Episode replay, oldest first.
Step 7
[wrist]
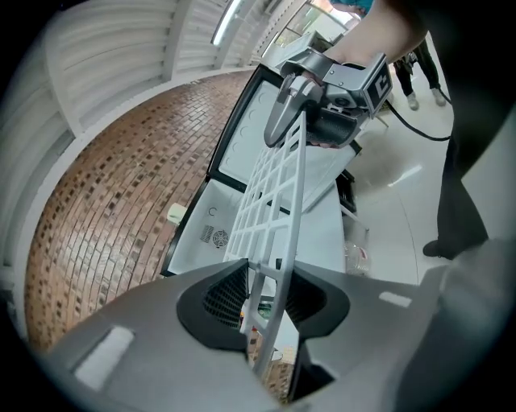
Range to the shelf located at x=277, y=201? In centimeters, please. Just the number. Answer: 11.0
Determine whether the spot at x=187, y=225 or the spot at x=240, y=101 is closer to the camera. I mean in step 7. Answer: spot at x=240, y=101
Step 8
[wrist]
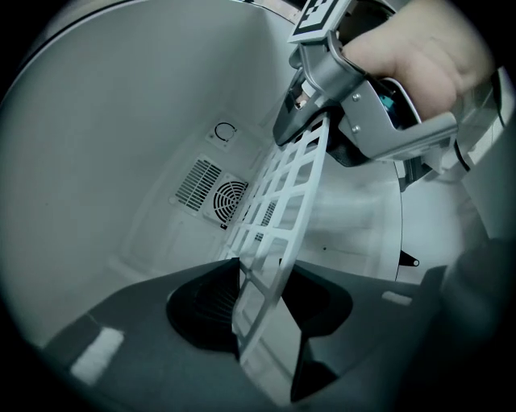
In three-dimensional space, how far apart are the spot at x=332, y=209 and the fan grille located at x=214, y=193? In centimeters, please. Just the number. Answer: 30.8
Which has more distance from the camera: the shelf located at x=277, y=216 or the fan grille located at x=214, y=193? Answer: fan grille
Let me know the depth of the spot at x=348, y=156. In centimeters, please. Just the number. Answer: 11.0
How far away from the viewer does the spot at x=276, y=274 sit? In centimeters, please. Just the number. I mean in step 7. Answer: 7.9
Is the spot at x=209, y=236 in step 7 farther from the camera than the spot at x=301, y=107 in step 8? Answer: yes
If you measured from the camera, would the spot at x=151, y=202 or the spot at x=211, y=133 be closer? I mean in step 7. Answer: spot at x=151, y=202
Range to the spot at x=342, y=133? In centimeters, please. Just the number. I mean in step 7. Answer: 12.9
